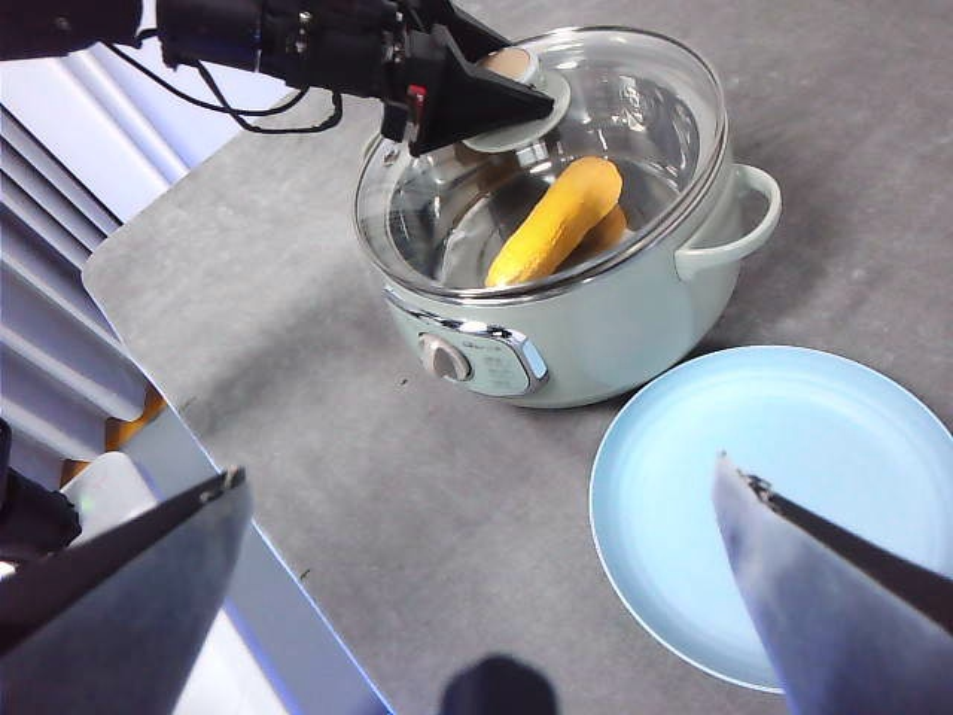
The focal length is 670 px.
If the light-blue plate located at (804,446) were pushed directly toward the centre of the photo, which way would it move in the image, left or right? left
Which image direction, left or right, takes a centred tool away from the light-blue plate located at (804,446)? left
